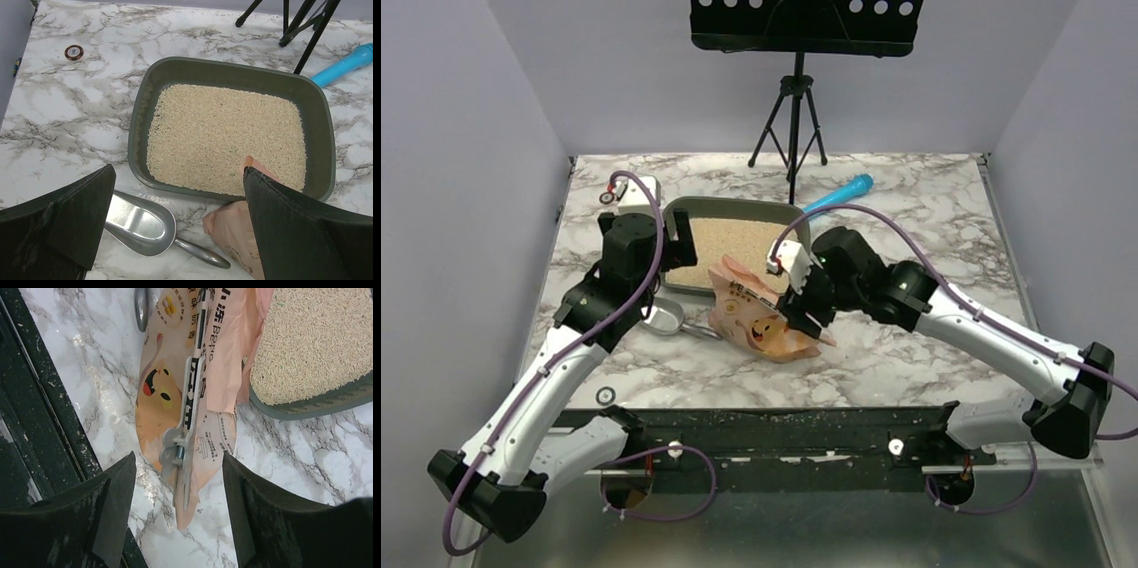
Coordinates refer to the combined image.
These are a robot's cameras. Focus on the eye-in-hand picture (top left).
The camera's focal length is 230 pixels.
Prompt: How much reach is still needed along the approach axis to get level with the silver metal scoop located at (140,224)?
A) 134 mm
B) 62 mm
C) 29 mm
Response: B

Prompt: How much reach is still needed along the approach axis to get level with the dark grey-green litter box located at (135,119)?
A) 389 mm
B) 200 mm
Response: B

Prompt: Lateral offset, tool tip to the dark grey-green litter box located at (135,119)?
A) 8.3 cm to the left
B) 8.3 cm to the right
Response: A

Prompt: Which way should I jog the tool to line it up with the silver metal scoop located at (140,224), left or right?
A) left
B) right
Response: A

